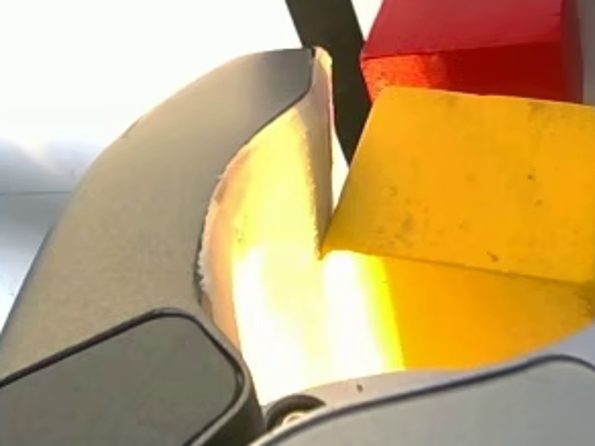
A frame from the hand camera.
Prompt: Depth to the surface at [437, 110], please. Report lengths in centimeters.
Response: 12.6 cm

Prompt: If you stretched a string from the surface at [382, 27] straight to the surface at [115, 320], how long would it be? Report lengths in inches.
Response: 4.3 in

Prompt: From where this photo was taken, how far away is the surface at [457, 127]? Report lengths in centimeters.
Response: 12.3 cm

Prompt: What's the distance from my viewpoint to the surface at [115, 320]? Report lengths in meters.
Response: 0.078 m

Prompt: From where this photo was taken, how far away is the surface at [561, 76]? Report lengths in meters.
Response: 0.152 m

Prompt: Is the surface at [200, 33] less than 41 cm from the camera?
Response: Yes

